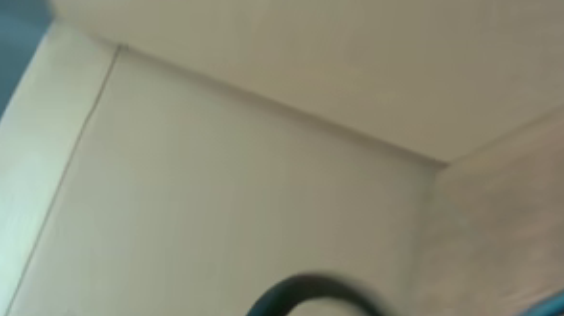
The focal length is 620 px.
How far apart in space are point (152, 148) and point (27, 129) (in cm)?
22.9

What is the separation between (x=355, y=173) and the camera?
47.48 inches

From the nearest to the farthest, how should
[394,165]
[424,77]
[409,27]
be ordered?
[409,27] → [424,77] → [394,165]

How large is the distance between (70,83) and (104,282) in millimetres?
378

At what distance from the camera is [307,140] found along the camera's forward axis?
120.3cm

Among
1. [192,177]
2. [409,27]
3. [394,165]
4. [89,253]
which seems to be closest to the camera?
[409,27]

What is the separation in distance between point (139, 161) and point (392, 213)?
486mm

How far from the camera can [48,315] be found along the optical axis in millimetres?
1026

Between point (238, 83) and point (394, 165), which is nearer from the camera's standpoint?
point (238, 83)

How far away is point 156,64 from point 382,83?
455mm

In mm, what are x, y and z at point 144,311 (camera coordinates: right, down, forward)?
(-238, 265, 1063)

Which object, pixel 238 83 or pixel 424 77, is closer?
pixel 424 77

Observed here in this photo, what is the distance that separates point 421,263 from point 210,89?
0.51 meters

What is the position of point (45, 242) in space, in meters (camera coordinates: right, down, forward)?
(-0.412, 0.147, 1.057)

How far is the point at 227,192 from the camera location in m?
1.15

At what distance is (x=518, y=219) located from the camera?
90.0 cm

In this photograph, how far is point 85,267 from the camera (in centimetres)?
106.1

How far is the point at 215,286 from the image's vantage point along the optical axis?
1.10 m

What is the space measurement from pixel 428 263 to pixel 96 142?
0.64 meters

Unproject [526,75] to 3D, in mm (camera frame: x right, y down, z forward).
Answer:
(319, -108, 836)

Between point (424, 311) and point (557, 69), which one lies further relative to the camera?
point (424, 311)

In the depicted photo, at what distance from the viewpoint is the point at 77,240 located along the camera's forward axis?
1.07 meters

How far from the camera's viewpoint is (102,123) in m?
1.14
